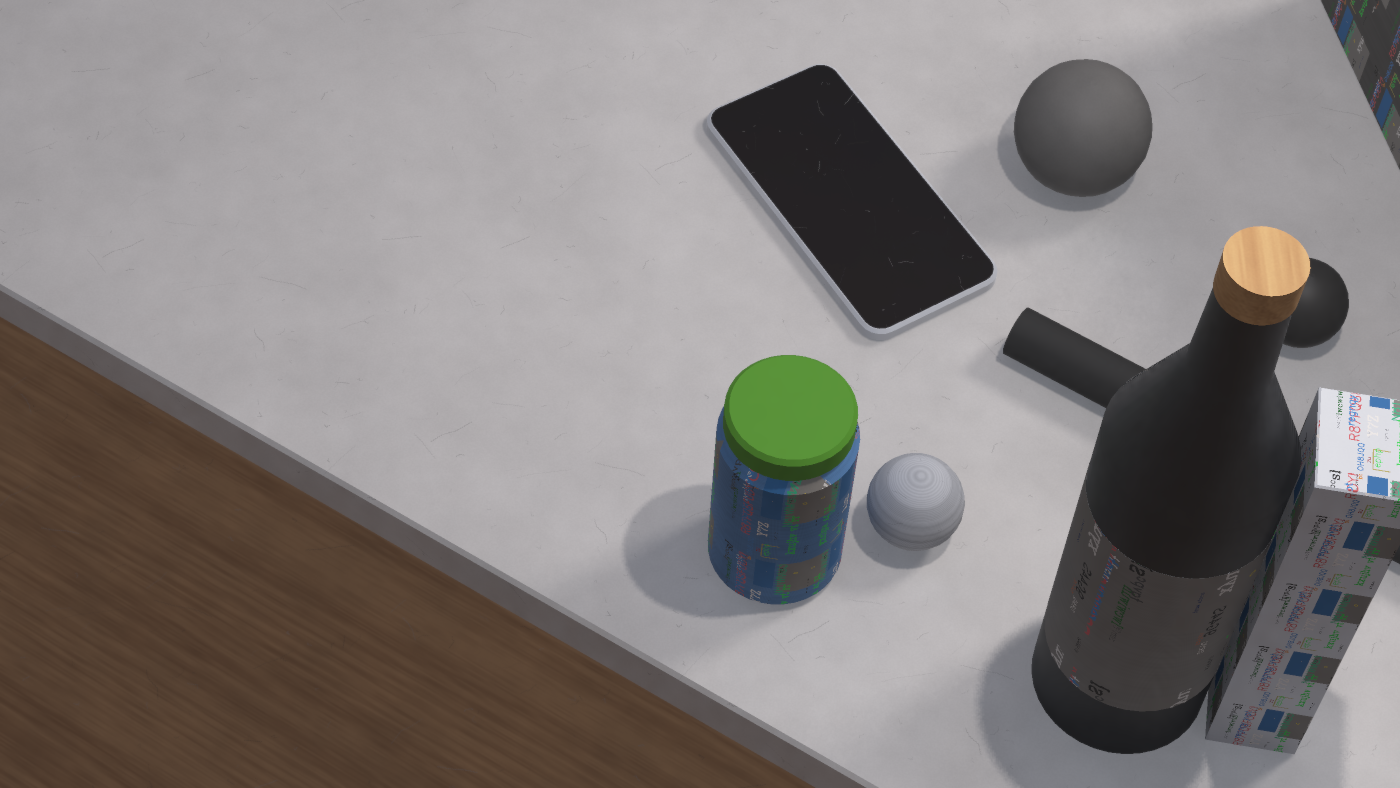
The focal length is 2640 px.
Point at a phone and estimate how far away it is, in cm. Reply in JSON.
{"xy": [851, 201], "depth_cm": 128.4}
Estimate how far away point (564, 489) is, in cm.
119.5
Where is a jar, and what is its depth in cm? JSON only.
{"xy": [782, 479], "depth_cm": 107.8}
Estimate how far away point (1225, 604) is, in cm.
103.3
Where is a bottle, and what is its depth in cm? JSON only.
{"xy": [1176, 514], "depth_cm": 97.6}
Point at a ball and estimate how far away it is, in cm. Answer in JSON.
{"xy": [1083, 128], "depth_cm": 125.0}
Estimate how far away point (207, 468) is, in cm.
202.2
